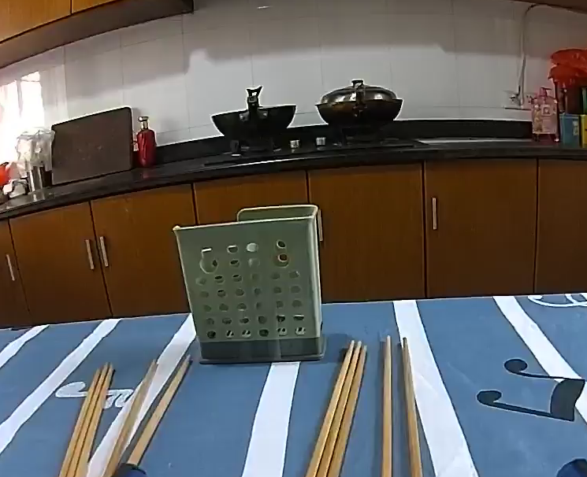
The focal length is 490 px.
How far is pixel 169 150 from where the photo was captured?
2.127m

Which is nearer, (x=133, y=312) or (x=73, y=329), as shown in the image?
(x=73, y=329)

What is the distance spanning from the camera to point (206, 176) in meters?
1.587

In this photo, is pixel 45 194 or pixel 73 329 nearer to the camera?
pixel 73 329

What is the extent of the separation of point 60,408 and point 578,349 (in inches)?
20.96

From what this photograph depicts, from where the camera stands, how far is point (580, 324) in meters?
0.482

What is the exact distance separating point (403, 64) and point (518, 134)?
0.617 m

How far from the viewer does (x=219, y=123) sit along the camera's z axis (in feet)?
5.866

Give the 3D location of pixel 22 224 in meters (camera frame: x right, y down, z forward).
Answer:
(-1.024, -0.098, 1.632)

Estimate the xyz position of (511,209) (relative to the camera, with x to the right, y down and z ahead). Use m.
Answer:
(0.750, -0.122, 1.569)

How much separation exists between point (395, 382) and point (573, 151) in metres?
1.500

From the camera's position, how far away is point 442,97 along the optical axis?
204.2 cm

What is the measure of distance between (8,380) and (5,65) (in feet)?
7.254

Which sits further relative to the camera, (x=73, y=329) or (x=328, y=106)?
(x=328, y=106)

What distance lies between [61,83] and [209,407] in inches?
86.67

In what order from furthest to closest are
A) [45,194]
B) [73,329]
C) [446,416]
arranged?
1. [45,194]
2. [73,329]
3. [446,416]

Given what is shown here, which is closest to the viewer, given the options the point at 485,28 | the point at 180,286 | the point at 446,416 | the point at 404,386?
the point at 446,416

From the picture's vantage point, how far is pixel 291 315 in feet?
1.518

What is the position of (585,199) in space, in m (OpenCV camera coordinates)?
(1.050, -0.186, 1.541)

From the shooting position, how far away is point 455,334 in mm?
496

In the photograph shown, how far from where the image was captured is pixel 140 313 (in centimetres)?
169.7

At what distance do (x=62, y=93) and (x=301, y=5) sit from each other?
117.2 cm

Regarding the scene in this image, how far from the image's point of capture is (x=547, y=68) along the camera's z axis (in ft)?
6.488
